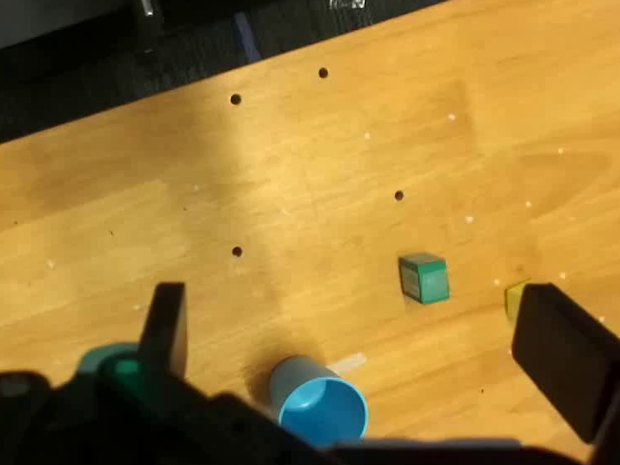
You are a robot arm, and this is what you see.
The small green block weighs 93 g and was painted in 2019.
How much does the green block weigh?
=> The green block weighs 93 g.
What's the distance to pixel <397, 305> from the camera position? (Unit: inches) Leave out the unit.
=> 24.7
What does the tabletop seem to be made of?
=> It seems to be made of wood.
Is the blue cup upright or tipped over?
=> Upright
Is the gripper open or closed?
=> Open
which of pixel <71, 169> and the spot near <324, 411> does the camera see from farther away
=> spot near <324, 411>
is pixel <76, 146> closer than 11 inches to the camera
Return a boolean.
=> False
